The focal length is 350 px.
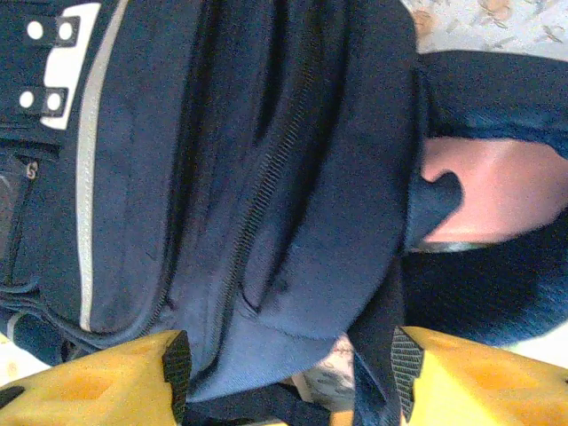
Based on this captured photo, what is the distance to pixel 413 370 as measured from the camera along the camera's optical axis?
8.0cm

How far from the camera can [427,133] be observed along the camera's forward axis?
0.129 meters

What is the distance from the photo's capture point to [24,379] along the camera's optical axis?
0.218ft

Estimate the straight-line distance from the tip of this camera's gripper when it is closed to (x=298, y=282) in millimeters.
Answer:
34

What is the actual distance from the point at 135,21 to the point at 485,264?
22.0 cm

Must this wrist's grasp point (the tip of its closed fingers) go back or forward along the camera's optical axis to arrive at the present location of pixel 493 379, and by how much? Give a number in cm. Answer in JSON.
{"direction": "back", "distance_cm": 2.3}

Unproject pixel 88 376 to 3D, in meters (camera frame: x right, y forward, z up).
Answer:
(-0.041, 0.071, -0.034)

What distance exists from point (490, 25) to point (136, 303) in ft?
0.820

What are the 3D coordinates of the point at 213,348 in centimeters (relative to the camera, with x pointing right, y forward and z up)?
(-3.3, 15.4, -6.0)

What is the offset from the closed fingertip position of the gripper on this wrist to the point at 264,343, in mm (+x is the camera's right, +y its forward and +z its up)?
(-10, 53, -20)

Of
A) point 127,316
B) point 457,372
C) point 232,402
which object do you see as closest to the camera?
point 457,372

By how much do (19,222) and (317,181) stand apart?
11.37 inches

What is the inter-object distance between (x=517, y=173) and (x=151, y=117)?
0.606 feet

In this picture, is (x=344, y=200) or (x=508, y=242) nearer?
(x=344, y=200)

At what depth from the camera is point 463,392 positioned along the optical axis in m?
0.059

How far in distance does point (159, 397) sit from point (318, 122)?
10.2 cm

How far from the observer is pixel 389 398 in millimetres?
122

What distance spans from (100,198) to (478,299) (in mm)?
192

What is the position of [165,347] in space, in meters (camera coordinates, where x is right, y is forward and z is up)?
(-0.028, 0.078, -0.031)

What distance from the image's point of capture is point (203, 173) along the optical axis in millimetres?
163

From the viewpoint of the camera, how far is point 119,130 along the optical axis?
6.90 inches

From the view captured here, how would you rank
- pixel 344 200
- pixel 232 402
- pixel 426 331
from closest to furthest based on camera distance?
pixel 426 331 → pixel 344 200 → pixel 232 402

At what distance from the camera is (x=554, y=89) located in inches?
4.81

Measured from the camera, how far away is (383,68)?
0.134 meters

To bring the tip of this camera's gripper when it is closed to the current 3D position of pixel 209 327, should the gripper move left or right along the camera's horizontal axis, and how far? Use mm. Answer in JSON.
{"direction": "left", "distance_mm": 35}

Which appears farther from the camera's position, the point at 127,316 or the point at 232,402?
the point at 232,402
